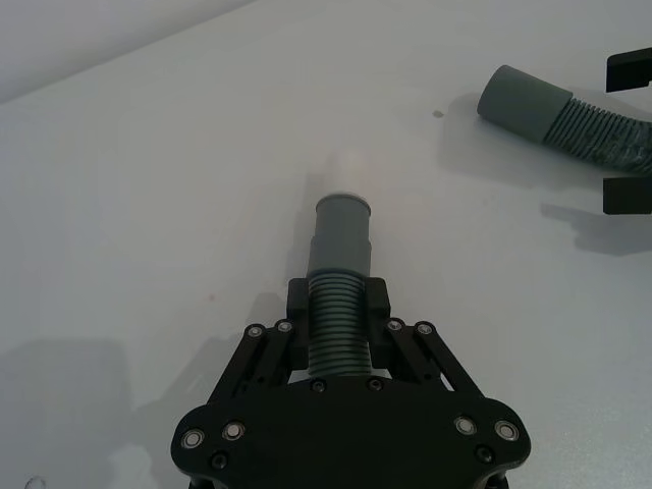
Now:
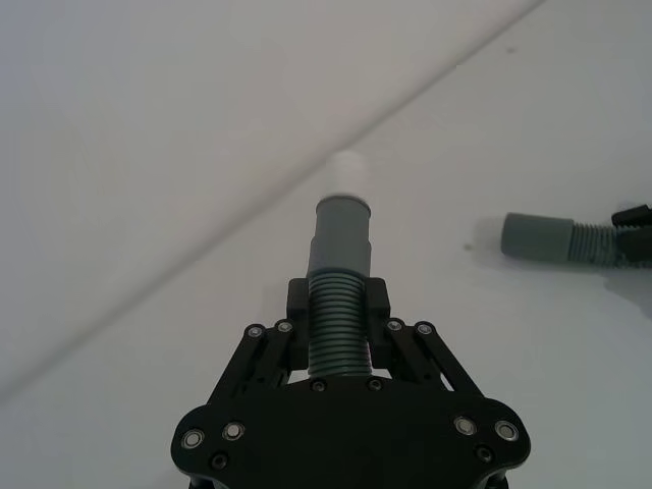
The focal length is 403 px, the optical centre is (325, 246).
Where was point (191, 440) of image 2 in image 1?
on the gripper
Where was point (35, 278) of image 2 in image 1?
out of view
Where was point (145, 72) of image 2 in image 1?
out of view
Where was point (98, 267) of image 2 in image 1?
out of view
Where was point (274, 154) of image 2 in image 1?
out of view
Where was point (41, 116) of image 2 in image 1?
out of view
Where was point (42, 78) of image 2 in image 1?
out of view
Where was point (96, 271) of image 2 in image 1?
out of view
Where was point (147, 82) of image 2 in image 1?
out of view
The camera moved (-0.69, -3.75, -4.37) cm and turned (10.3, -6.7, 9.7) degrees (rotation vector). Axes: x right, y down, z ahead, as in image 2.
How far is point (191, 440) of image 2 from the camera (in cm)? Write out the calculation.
Same point in image 1: it moves with the camera, so can't triangulate
Estimated depth ≈ 8.8 cm
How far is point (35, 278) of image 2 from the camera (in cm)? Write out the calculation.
Same point in image 1: out of view, so can't triangulate
Estimated depth ≈ 27.6 cm
